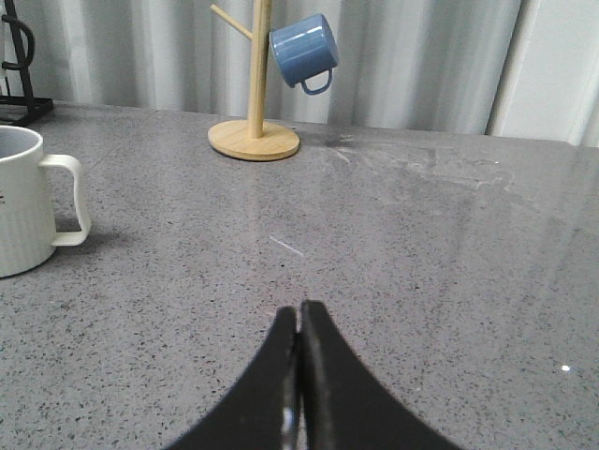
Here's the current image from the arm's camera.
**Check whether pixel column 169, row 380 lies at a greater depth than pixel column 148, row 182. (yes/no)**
no

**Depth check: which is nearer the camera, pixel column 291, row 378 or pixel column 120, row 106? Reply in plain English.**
That's pixel column 291, row 378.

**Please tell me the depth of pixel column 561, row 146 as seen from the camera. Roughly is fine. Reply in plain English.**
About 0.73 m.

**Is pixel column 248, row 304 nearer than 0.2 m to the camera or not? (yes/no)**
no

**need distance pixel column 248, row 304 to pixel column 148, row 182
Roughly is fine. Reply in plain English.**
About 0.24 m apart.

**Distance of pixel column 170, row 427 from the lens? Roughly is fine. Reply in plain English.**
It's about 0.25 m away.

